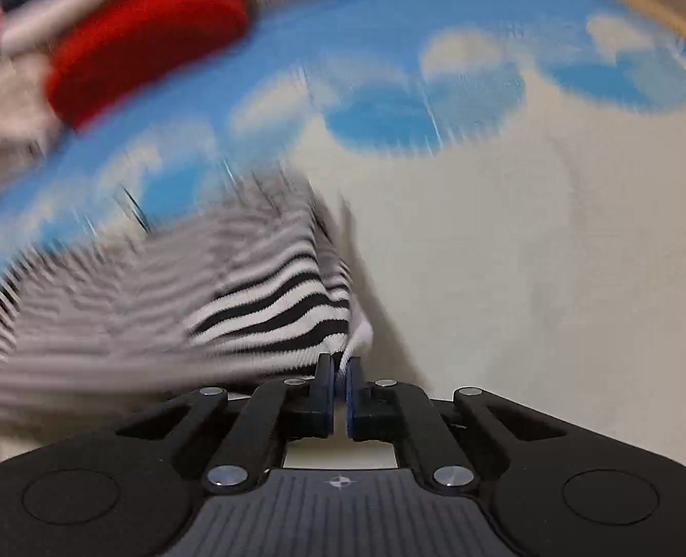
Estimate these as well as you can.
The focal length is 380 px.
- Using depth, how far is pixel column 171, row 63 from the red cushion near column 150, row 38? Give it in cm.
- 9.6 centimeters or so.
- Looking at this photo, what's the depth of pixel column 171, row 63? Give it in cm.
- It's about 78.4 centimeters away.
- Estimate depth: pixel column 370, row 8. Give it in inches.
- Approximately 27.5 inches.
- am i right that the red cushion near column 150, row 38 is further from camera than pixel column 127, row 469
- yes
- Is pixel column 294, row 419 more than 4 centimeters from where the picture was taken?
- yes
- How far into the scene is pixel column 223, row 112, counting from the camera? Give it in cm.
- About 57.0 centimeters from the camera.
